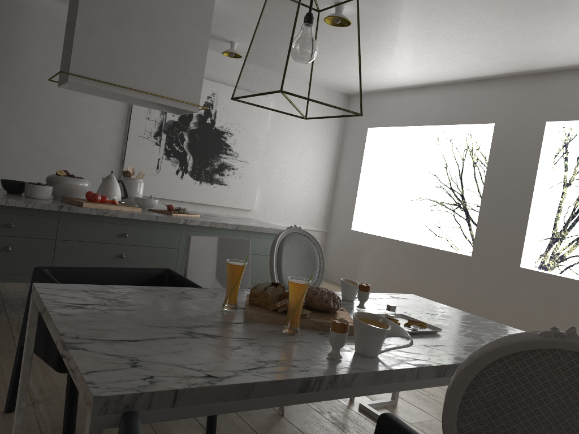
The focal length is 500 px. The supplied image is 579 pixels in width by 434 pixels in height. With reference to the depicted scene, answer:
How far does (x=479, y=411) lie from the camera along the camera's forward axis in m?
1.01

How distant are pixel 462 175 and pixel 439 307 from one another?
3378mm

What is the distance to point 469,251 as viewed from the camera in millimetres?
5214

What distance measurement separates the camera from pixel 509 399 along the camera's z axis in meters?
0.99

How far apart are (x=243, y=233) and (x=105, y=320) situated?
7.86 feet

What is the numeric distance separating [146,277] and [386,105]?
444cm

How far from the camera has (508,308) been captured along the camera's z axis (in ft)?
14.3

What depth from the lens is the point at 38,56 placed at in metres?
4.48

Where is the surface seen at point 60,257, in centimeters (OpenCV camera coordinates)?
(-139, 25, 304)

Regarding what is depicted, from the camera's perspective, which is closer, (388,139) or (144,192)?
(144,192)

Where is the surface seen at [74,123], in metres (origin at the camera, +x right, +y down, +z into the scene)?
(-2.02, -0.88, 4.71)

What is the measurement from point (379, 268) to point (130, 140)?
3.01m

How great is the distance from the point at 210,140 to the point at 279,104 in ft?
3.30

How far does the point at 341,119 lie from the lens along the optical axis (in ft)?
21.1

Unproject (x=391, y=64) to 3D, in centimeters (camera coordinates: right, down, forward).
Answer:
(98, -146, 480)

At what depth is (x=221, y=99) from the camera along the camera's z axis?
5448 mm

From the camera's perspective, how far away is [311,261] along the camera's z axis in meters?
2.76

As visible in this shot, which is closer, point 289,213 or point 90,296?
point 90,296

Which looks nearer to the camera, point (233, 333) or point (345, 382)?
point (345, 382)

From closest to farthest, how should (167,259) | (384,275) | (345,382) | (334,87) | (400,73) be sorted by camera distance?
1. (345,382)
2. (167,259)
3. (400,73)
4. (384,275)
5. (334,87)

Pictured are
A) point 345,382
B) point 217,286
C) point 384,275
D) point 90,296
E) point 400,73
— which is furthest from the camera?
point 384,275

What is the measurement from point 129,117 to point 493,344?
15.2 feet

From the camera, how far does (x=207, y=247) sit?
233 centimetres
